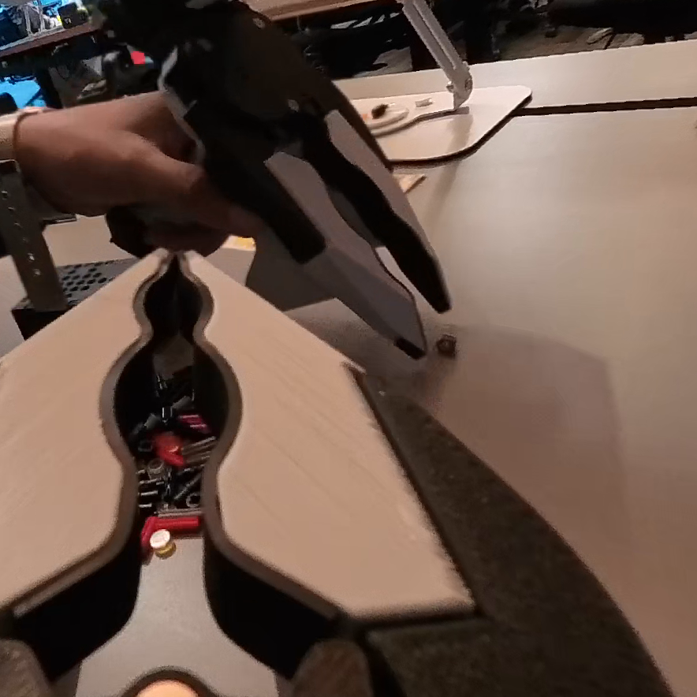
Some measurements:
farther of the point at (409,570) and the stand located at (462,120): The stand located at (462,120)
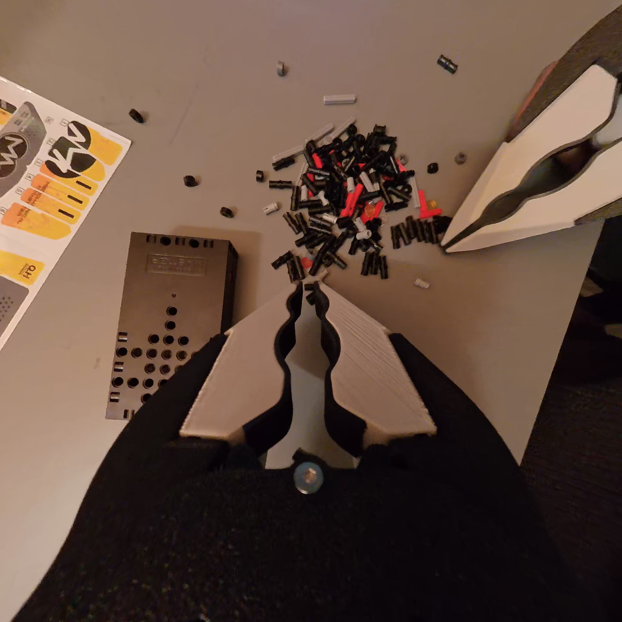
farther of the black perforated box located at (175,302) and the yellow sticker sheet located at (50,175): The yellow sticker sheet
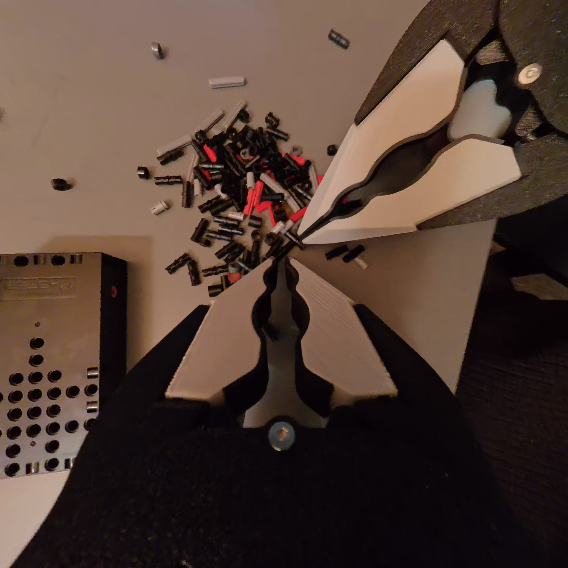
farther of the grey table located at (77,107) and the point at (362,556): The grey table located at (77,107)
